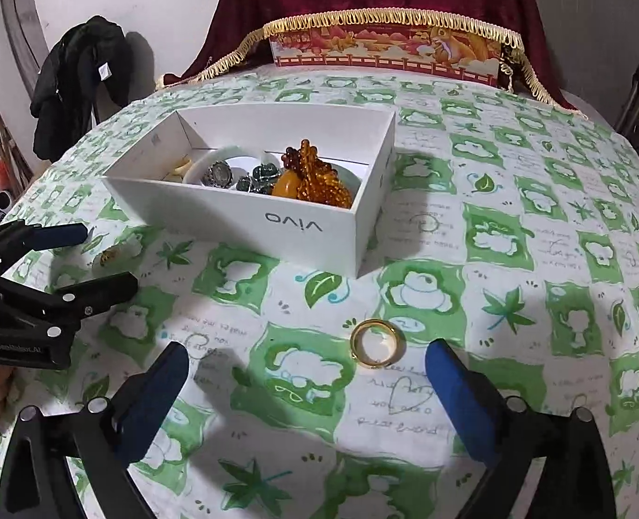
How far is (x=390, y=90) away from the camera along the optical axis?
0.274 meters

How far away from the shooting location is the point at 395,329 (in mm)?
118

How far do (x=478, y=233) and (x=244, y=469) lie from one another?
162 millimetres

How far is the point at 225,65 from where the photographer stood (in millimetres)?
438

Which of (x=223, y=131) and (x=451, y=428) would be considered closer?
(x=451, y=428)

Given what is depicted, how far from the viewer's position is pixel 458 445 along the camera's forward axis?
0.274 feet

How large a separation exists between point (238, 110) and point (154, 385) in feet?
0.622

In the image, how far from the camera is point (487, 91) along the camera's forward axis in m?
0.280

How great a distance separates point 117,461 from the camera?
0.131 feet

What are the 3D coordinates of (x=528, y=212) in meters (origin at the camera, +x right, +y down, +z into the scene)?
(0.138, -0.031, 0.150)

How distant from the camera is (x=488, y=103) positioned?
10.15 inches

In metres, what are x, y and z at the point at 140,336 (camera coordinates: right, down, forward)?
(-0.093, 0.040, 0.125)

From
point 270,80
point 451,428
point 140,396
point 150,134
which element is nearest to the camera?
point 140,396

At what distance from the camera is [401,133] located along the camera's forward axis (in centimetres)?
21.3

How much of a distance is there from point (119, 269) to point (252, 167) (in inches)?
4.74

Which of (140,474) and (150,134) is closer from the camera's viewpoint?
(140,474)

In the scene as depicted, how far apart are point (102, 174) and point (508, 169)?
0.993 ft
